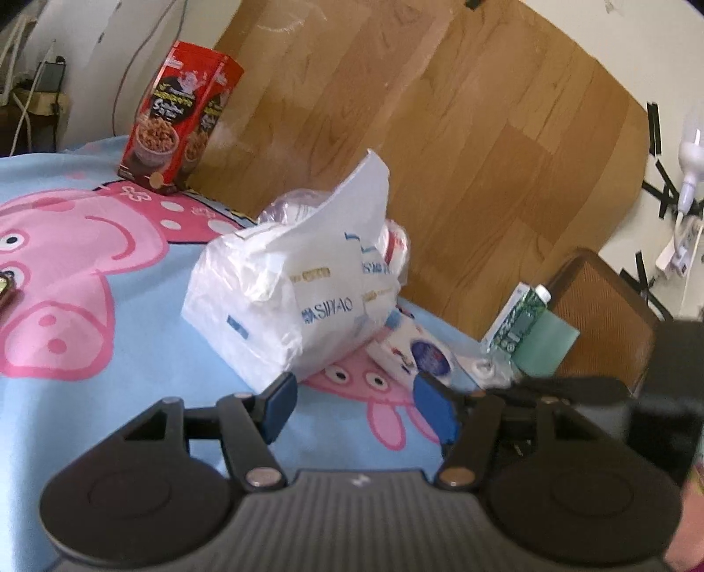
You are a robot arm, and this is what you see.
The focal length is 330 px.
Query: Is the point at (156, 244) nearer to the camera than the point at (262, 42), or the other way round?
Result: the point at (156, 244)
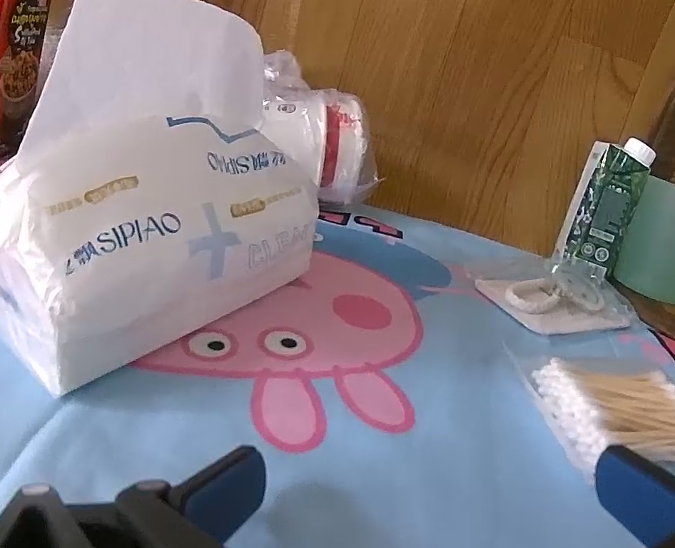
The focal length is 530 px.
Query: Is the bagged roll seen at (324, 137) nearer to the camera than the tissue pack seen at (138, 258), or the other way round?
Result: the tissue pack
